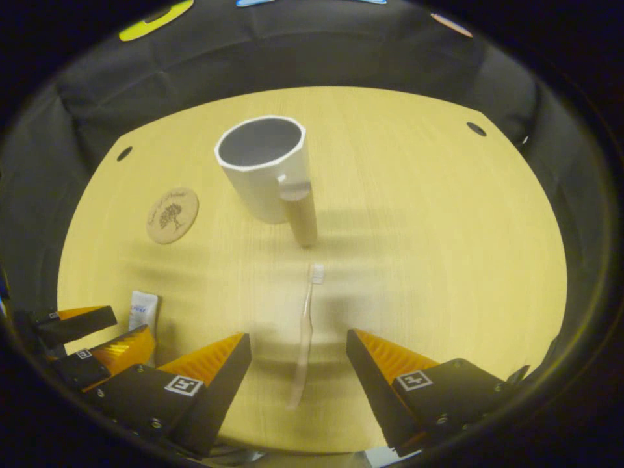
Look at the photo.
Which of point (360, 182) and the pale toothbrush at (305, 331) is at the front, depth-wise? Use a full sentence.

Between point (360, 182) and the pale toothbrush at (305, 331), the one that comes first in depth is the pale toothbrush at (305, 331).

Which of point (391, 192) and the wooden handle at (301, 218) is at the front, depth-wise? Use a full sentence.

Between point (391, 192) and the wooden handle at (301, 218), the one that comes first in depth is the wooden handle at (301, 218).

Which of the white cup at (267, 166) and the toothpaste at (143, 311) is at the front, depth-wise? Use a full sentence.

Between the white cup at (267, 166) and the toothpaste at (143, 311), the one that comes first in depth is the white cup.

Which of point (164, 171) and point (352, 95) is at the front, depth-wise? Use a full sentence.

Between point (164, 171) and point (352, 95), the one that comes first in depth is point (164, 171).

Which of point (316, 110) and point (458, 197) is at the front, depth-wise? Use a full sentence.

Between point (316, 110) and point (458, 197), the one that comes first in depth is point (458, 197).

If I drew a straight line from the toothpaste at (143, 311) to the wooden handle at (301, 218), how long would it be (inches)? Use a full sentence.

The toothpaste at (143, 311) and the wooden handle at (301, 218) are 9.2 inches apart.

